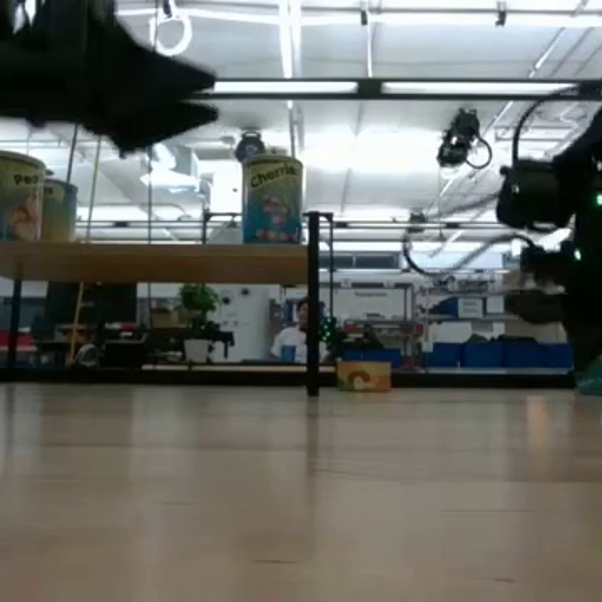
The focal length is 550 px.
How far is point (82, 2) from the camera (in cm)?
32.9
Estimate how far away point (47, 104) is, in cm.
39.9
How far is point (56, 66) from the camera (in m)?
0.328
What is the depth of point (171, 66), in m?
0.381
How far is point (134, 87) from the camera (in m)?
0.371
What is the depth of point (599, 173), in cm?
56.9
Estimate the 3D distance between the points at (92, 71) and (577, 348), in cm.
52.8
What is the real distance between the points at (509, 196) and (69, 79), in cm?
43.6
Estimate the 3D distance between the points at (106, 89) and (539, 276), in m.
0.487
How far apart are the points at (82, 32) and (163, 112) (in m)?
0.137
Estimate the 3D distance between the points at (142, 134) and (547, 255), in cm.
43.1
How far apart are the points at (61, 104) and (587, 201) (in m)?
0.471
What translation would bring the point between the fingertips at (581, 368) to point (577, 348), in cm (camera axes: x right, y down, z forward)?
-1.3, -2.4, -1.9
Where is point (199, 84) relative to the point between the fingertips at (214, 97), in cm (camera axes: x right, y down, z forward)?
-0.4, 0.6, -4.2
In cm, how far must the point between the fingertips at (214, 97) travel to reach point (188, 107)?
4.4
